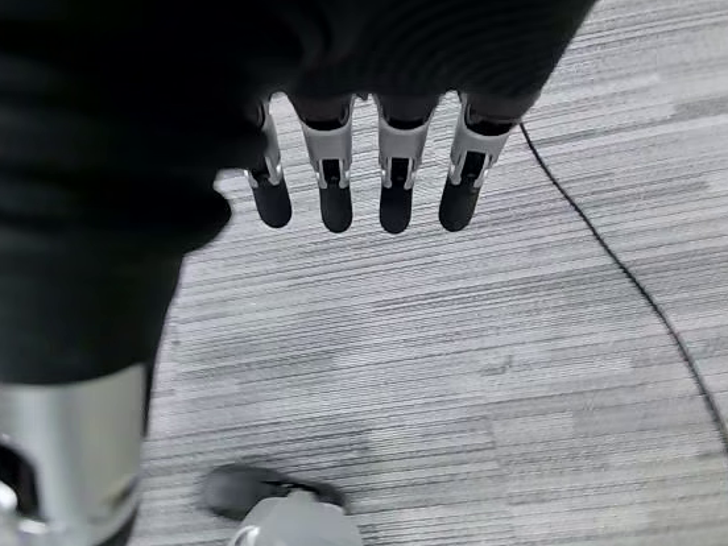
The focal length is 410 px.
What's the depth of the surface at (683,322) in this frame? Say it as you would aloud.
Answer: fifty-five centimetres
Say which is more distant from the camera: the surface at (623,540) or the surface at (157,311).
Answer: the surface at (623,540)
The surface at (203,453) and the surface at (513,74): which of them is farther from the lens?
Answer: the surface at (203,453)
